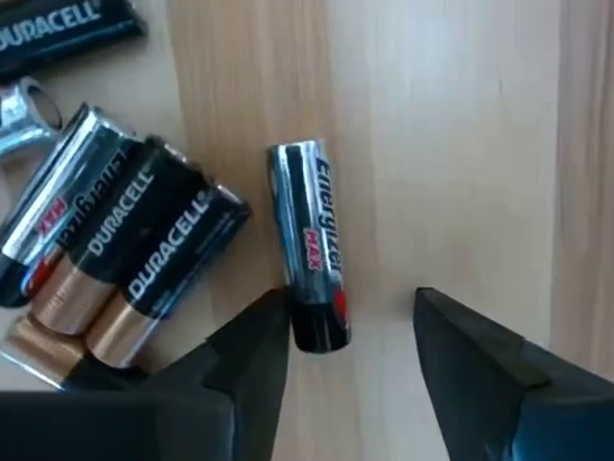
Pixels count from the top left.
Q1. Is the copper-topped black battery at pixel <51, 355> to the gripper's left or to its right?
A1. left

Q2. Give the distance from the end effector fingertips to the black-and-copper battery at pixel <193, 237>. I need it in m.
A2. 0.044

